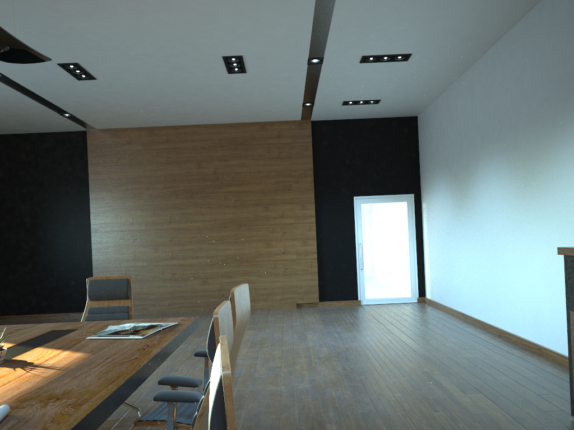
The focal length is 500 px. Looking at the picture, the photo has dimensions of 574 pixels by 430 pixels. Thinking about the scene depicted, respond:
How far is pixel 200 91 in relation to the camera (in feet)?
25.1

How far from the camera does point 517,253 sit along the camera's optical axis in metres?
5.87

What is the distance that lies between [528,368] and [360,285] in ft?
16.7

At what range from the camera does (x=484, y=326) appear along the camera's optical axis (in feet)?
22.6

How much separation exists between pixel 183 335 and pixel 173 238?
21.9ft

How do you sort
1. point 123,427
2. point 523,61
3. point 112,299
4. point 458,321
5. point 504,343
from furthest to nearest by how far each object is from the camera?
point 458,321 → point 504,343 → point 523,61 → point 112,299 → point 123,427

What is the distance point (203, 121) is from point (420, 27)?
4.99m

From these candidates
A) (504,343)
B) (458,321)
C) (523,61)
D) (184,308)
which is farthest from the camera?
(184,308)

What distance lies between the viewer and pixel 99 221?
9.78m

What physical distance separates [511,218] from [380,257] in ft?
13.3

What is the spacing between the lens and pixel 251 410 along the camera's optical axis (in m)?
4.03

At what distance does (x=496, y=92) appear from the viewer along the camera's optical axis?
6253mm

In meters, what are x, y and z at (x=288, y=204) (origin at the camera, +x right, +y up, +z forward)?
(0.04, 0.66, 9.79)

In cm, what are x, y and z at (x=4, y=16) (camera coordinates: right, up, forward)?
(-281, 220, 493)

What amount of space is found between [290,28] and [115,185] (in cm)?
563

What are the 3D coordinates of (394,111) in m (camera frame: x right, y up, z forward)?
(2.05, 2.41, 9.41)

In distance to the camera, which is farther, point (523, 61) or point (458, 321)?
point (458, 321)

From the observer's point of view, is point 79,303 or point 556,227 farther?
point 79,303

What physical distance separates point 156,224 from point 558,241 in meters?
7.15

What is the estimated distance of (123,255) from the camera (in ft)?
32.1

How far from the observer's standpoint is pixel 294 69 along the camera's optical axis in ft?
22.5

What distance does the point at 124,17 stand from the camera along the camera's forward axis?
5068mm

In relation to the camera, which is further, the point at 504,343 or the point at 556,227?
the point at 504,343
